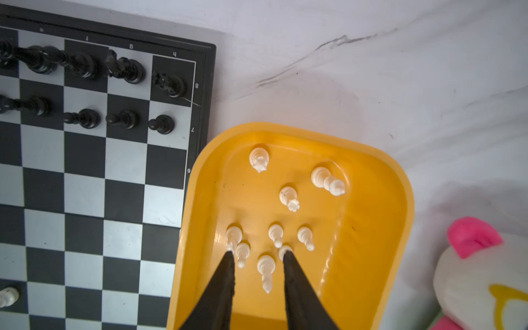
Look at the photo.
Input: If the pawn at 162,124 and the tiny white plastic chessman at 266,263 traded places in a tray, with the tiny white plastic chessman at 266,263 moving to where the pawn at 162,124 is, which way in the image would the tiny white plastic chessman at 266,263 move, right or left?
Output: Left.
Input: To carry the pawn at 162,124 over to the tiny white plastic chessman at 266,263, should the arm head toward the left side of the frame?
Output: No.
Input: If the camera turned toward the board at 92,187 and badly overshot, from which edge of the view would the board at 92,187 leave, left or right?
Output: Right.
